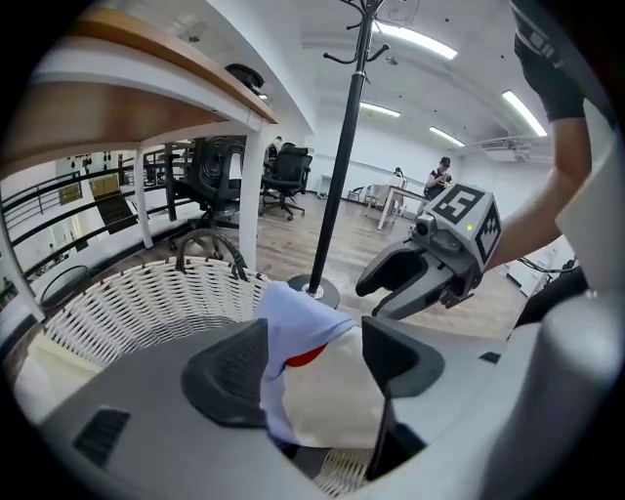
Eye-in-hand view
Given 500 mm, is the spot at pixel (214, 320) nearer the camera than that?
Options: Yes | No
Yes

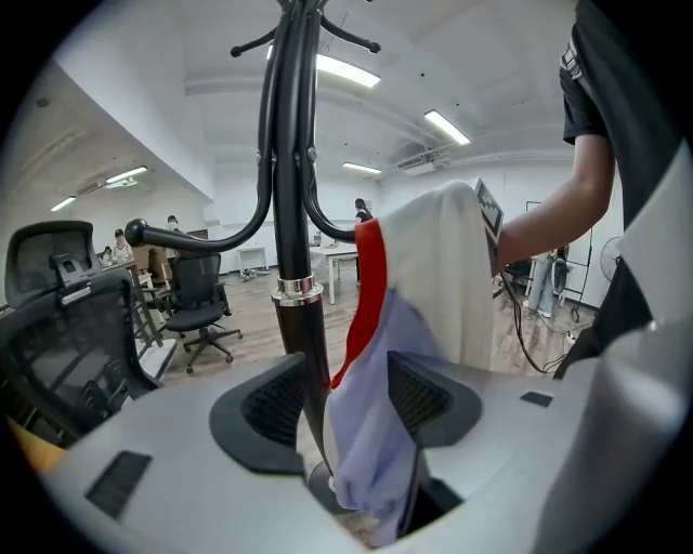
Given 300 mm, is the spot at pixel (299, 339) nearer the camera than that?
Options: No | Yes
Yes

